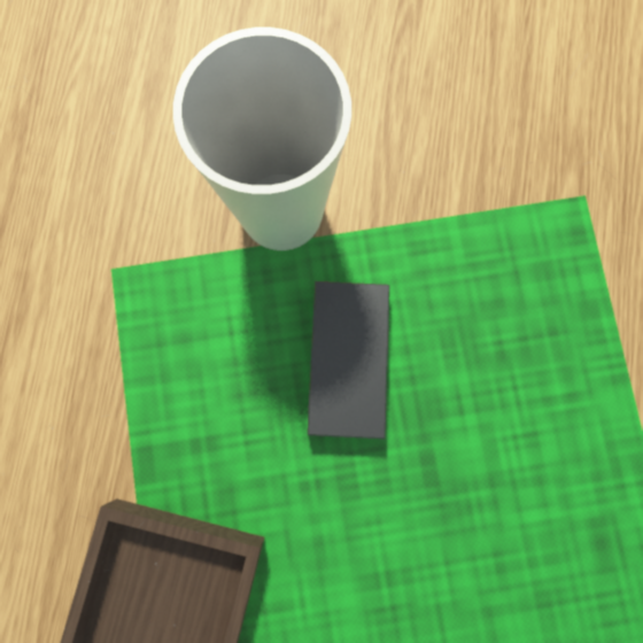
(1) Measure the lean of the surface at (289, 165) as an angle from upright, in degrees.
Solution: 5°
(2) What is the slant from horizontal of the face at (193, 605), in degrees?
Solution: 0°
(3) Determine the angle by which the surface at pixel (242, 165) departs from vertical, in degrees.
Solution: 5°
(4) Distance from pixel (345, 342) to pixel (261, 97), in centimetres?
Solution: 12.5 centimetres
